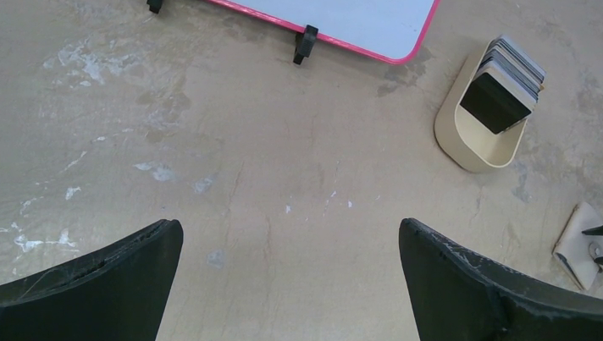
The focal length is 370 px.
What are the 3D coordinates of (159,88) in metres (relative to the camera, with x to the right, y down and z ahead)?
(-0.135, -0.079, 0.348)

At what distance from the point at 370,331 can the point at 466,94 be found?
315mm

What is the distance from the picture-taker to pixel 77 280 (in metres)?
0.082

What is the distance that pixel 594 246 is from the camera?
51.9 centimetres

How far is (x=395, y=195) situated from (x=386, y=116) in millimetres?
96

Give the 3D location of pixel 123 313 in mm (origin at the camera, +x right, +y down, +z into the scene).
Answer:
(-49, 40, 102)

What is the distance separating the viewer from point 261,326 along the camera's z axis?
0.338 metres

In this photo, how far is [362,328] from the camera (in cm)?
37.3

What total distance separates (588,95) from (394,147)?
0.422 m

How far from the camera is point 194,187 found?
341 mm

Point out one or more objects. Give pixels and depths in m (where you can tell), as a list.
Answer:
- card holder (577, 234): 0.514 m
- dish (474, 141)

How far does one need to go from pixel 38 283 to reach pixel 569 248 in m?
0.612

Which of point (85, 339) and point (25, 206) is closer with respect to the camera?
point (85, 339)

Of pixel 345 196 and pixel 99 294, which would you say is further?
pixel 345 196

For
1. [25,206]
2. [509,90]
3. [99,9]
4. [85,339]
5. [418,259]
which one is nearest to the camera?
[85,339]

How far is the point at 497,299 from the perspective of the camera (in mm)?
73

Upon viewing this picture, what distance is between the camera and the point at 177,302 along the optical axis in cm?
31.7

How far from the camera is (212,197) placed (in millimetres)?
345
